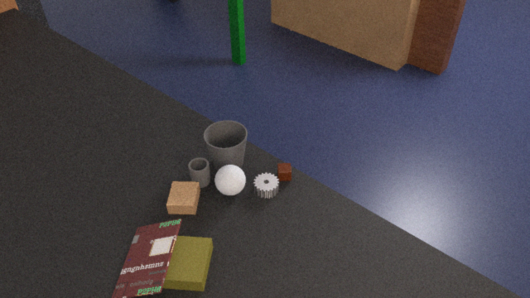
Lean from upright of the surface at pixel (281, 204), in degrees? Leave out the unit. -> 90
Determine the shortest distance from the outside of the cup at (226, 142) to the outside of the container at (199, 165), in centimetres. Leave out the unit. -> 1.5
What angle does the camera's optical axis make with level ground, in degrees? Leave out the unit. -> 43
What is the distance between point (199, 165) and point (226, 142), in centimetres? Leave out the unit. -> 8.9
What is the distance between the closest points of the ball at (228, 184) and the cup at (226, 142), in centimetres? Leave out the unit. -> 1.3
